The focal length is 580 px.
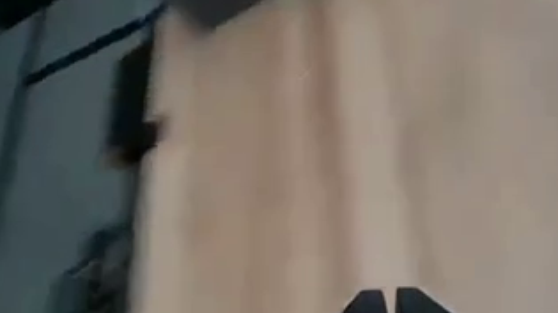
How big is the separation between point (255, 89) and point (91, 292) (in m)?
0.197

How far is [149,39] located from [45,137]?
73.43 inches

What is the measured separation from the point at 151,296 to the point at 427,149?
230mm

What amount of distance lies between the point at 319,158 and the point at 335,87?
5.7 cm

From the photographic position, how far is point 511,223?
0.303 metres

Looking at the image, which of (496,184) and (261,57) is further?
(261,57)

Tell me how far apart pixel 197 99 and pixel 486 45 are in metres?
0.245

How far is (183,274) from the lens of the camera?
421 mm

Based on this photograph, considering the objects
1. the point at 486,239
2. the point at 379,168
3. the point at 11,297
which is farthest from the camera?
the point at 11,297

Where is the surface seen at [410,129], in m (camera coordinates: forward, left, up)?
(0.367, -0.085, 0.017)

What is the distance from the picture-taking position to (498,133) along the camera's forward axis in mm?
331

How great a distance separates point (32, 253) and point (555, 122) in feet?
6.476

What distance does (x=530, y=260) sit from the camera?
28.7cm

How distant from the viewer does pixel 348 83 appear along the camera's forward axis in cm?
41.5

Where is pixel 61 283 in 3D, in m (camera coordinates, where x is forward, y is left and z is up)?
(0.407, 0.151, -0.090)

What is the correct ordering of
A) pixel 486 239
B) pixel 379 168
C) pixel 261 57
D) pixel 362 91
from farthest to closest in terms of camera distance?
pixel 261 57 > pixel 362 91 > pixel 379 168 > pixel 486 239

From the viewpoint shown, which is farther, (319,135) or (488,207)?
(319,135)

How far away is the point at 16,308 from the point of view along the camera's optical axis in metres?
1.901

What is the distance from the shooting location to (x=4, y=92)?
260.4 centimetres

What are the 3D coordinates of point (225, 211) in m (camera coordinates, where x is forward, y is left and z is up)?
(0.426, 0.038, -0.041)

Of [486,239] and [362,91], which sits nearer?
[486,239]

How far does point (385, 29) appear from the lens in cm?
41.9

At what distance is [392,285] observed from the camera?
1.065 ft
